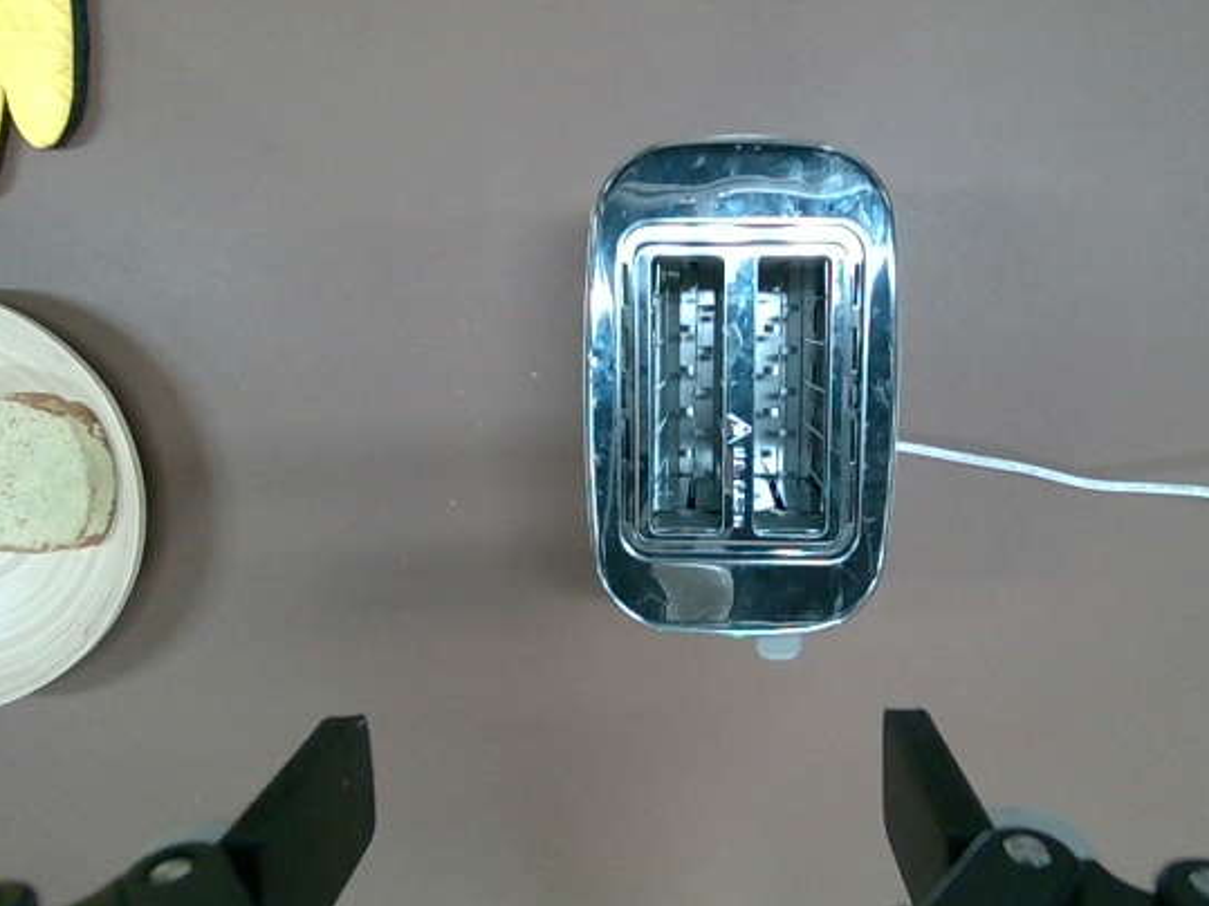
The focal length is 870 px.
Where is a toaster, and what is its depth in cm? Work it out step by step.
Location: (739, 386)
Edge pixels: (740, 140), (740, 635)
Apparent span = 635 − 140 = 495 px
True span ≈ 24.5 cm
Distance = focal length × true span ÷ apparent span = 870 × 24.5 ÷ 495 = 43.1 cm
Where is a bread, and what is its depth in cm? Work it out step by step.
Location: (30, 474)
Edge pixels: (39, 402), (39, 552)
Apparent span = 552 − 402 = 150 px
True span ≈ 10.8 cm
Distance = focal length × true span ÷ apparent span = 870 × 10.8 ÷ 150 = 62.6 cm
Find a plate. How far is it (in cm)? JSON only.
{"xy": [63, 611], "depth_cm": 61.8}
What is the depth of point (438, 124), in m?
0.592
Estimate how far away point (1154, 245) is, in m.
0.585
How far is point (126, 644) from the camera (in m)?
0.643
